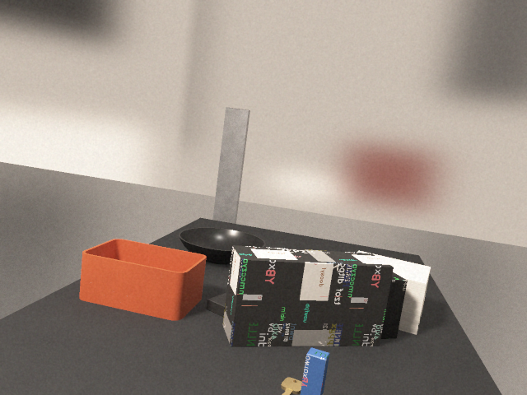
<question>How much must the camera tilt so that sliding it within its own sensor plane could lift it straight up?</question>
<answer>~9 degrees</answer>
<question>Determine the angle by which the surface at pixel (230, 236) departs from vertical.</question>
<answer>~37 degrees</answer>
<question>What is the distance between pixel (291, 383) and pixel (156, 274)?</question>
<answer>~211 millimeters</answer>
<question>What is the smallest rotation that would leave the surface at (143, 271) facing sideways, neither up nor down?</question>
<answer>~1 degree</answer>
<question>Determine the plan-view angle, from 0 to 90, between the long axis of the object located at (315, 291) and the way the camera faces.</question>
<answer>~74 degrees</answer>
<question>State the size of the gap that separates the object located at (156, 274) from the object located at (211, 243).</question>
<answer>~113 millimeters</answer>
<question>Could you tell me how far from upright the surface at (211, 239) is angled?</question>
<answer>~47 degrees</answer>
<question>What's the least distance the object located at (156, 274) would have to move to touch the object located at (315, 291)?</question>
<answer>~51 millimeters</answer>
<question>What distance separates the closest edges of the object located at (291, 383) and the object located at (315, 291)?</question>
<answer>~68 millimeters</answer>
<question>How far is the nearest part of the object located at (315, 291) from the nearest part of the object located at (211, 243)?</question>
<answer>~197 millimeters</answer>
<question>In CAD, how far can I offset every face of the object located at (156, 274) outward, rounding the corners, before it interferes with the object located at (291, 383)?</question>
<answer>~168 millimeters</answer>
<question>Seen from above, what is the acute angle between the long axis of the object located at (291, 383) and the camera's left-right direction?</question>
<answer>~64 degrees</answer>
